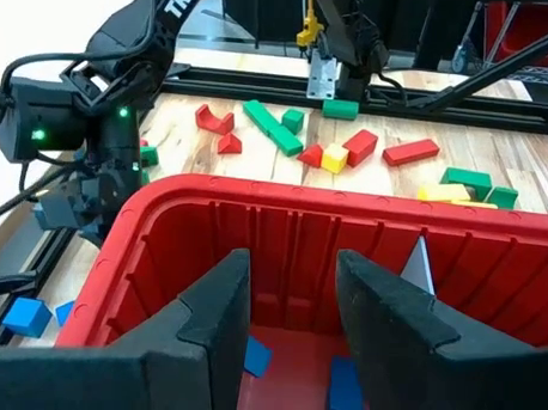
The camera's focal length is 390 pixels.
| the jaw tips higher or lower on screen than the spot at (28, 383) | higher |
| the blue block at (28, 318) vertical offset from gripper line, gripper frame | 8 in down |
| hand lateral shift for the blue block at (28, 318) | 10 in to the left |
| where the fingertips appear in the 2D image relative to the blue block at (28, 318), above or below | above |
